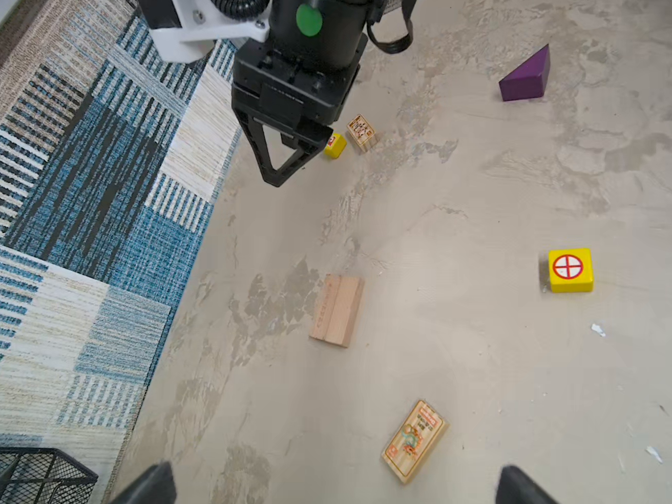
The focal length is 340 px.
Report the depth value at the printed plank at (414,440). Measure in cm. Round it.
The depth is 30 cm.
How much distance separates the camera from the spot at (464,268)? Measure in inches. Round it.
14 in.
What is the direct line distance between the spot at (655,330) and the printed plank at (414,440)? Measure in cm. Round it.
They're about 20 cm apart.
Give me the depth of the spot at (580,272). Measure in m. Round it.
0.28 m or so.
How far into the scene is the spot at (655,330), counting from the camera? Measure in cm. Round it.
Roughly 25 cm.
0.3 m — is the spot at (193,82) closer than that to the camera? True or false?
false
